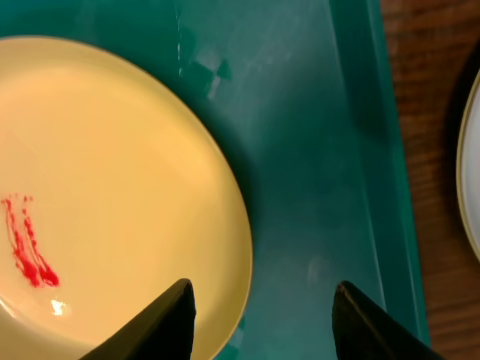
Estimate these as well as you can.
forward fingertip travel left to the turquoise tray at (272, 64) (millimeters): 83
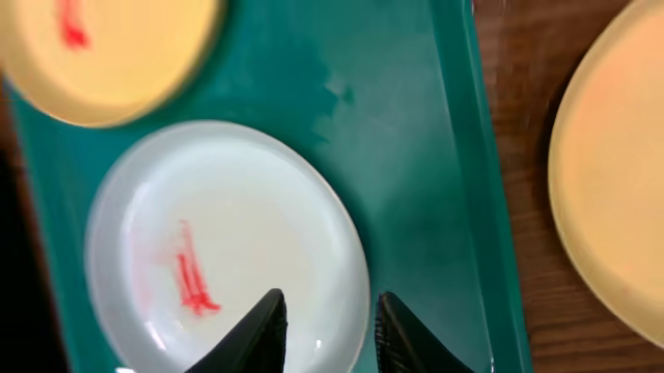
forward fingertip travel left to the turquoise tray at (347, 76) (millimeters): 125
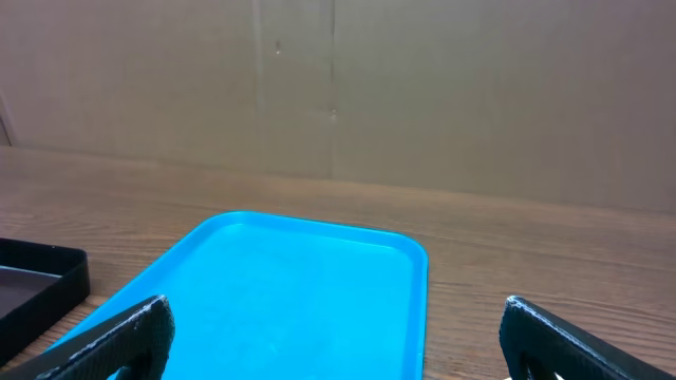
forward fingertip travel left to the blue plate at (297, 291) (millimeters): 217
